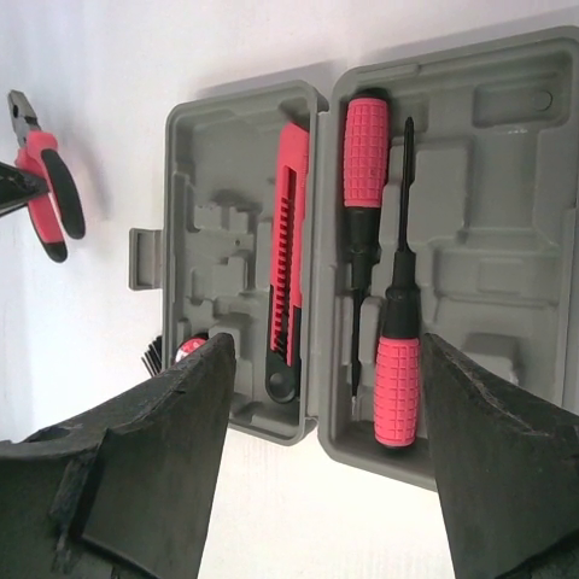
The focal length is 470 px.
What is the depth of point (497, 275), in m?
0.21
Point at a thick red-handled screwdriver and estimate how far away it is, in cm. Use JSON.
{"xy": [367, 132], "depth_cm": 22.7}
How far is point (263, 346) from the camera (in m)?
0.29
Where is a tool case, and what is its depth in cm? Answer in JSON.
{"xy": [501, 109], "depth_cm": 20.5}
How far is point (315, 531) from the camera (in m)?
0.28
